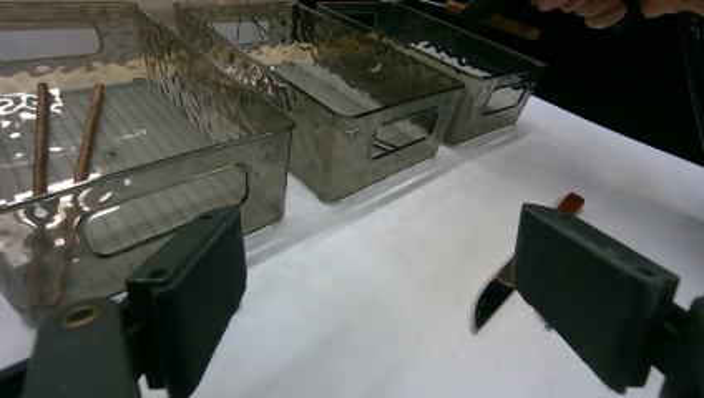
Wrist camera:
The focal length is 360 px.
Question: What distance is the surface at x=226, y=191 from the camera at in inches? Leave out the unit.
Answer: 11

Question: What's the depth to the surface at x=155, y=198 in inches? Leave out the unit.
Answer: 10

Question: Looking at this photo, what's the depth of the surface at x=175, y=113 in inches? Leave out the unit.
Answer: 13

Question: Depth ordering question: the surface at x=371, y=219 in front of the surface at x=312, y=324 relative to the camera?
Answer: no

Question: i need the depth for the surface at x=344, y=196
In inches, please. Leave out the unit.
Answer: 11

Question: How much distance lies between the surface at x=344, y=196 and the surface at x=646, y=310, point to point in inches? Leave out the unit.
Answer: 9

Question: Not the pixel distance, the real one: how far is the surface at x=312, y=324 from the surface at x=371, y=219 in inches? Leave out the unit.
Answer: 4

Question: Judging from the image, how far is the surface at x=226, y=191 from the surface at x=155, y=198 in inches? Leave out the unit.
Answer: 2

